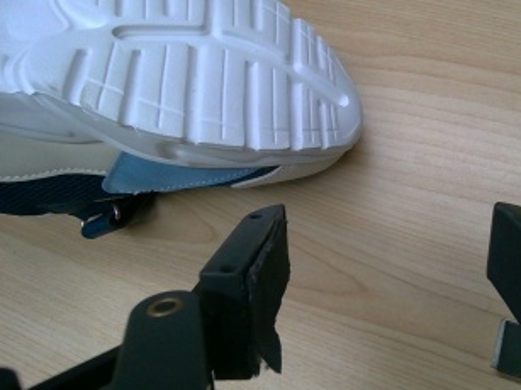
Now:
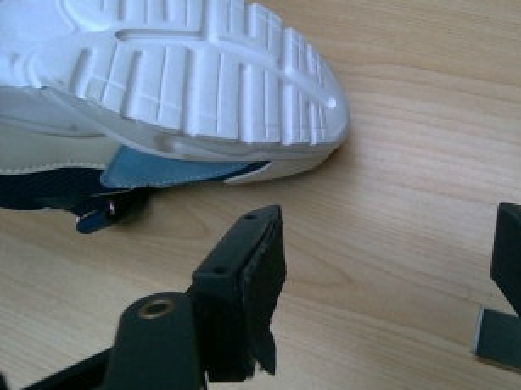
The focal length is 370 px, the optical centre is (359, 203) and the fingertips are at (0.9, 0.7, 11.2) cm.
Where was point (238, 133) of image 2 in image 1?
[245, 139]
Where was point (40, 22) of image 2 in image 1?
[32, 18]
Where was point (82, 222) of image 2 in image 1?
[86, 227]
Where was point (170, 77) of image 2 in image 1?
[171, 78]
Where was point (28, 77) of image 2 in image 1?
[19, 82]
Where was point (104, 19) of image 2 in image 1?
[100, 15]
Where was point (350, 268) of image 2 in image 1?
[364, 276]
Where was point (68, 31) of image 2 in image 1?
[62, 28]
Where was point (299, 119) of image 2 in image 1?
[310, 121]
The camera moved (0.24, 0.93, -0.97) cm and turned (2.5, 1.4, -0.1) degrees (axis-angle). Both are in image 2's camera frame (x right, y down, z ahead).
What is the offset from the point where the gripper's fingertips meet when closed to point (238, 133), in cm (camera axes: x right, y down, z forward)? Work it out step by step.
In image 1: (245, 139)
Lens distortion: small
Without the rotation = (245, 139) rotated by (-2.5, -1.4, 0.1) degrees = (236, 155)
Shift in y = 155 − 133 = 22 px
Pixels from centre = 155 − 203 = -48 px
Depth = (focal length × move down − pixels from centre × move ahead) / shift = (370 × 0.93 − (-48) × (-0.97)) / 22 = (344.1 − 46.56) / 22 = 297.54 / 22 = 13.5 cm
Right of the camera = (x − centre x) × depth / focal length = (238 − 359) × 13.5 / 370 = -4.4 cm
Down from the camera = (y − centre y) × depth / focal length = (133 − 203) × 13.5 / 370 = -2.6 cm
Offset = (right, down, depth) − fingertips = (-4.4, -2.6, 13.5) − (0.9, 0.7, 11.2) = (-5.3, -3.3, 2.3) cm
Would the fingertips close on that exact spot? no
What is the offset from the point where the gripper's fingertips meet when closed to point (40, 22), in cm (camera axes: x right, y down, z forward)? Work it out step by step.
In image 1: (32, 18)
Lens distortion: small
Without the rotation = (32, 18) rotated by (-2.5, -1.4, 0.1) degrees = (23, 33)
Shift in x = 23 − 40 = -17 px
Pixels from centre = 23 − 359 = -336 px
Depth = (focal length × move right − pixels from centre × move ahead) / shift = (370 × 0.24 − (-336) × (-0.97)) / (-17) = (88.8 − 325.92) / (-17) = -237.12 / (-17) = 13.9 cm
Right of the camera ≈ -12.1 cm
Down from the camera ≈ -6.9 cm
Offset = (right, down, depth) − fingertips = (-12.1, -6.9, 13.9) − (0.9, 0.7, 11.2) = (-13.0, -7.6, 2.7) cm
Would the fingertips close on that exact spot? no
